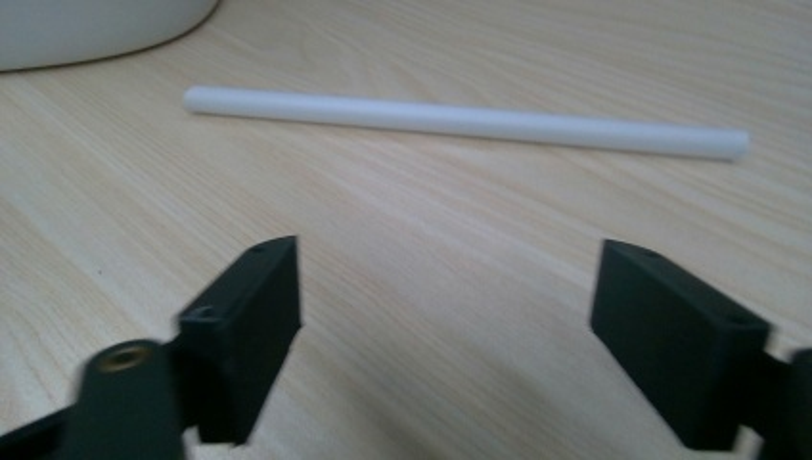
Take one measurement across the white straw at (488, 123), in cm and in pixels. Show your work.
True size ≈ 23.2 cm
Endpoints: (184, 98), (747, 146)
Size in pixels = √((747 − 184)² + (146 − 98)²) = 565 px
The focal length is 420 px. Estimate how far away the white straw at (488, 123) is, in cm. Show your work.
Distance = focal length × true size ÷ size in pixels = 420 × 23.2 ÷ 565 = 17.2 cm
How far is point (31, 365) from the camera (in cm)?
12.4
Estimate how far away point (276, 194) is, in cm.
16.0
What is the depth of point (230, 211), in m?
0.155
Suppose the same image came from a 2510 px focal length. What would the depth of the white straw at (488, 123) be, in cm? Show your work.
Distance = focal length × true size ÷ size in pixels = 2510 × 23.2 ÷ 565 = 103.1 cm
